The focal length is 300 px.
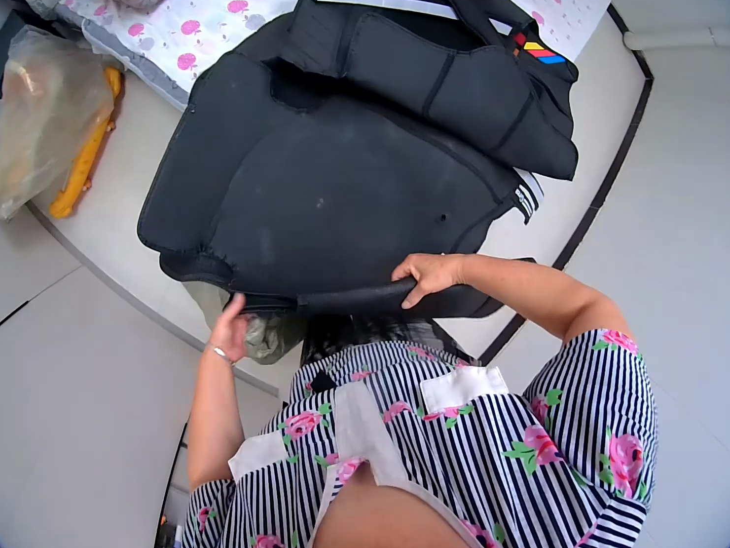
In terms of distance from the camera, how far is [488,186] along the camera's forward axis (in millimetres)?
750

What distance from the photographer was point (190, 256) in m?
0.54

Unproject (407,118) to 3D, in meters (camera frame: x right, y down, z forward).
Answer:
(0.099, -0.356, 0.628)

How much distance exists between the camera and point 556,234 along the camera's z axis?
61.73 inches

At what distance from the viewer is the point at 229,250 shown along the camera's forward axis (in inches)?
23.00

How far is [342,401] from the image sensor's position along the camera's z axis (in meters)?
0.30

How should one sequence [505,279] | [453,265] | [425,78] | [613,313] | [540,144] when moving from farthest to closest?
[540,144], [425,78], [453,265], [505,279], [613,313]

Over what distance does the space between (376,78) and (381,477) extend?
67.8 centimetres

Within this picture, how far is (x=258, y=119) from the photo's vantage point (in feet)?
1.81

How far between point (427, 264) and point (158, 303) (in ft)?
4.90

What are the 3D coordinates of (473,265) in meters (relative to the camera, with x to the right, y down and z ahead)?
(0.162, -0.011, 0.433)

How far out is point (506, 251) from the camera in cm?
171.4

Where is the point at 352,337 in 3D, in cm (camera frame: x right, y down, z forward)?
(-3.0, 15.5, 73.0)

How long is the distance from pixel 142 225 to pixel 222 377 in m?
0.31

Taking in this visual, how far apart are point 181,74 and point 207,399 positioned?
740mm

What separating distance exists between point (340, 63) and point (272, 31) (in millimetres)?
218

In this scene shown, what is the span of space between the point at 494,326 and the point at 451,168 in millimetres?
1526

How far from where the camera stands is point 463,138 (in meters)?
0.66

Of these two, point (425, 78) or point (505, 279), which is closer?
point (505, 279)

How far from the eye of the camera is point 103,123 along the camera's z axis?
80.6cm

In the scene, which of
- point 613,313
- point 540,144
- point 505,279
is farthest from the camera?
point 540,144
